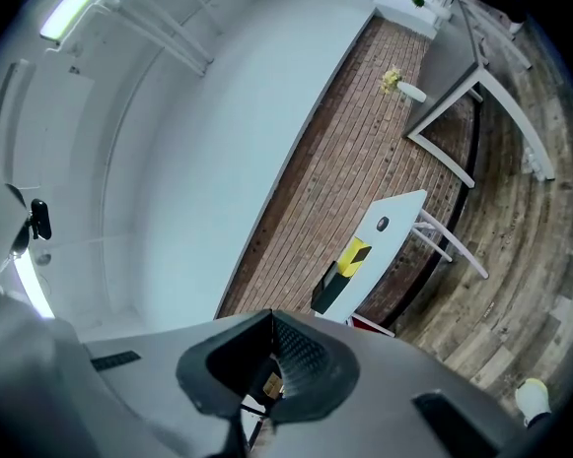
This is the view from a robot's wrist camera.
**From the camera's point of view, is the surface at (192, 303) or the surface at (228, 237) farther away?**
the surface at (192, 303)

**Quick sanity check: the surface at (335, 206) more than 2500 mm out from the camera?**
no

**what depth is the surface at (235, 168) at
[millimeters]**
1015 mm

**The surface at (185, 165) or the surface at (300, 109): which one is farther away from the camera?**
the surface at (185, 165)

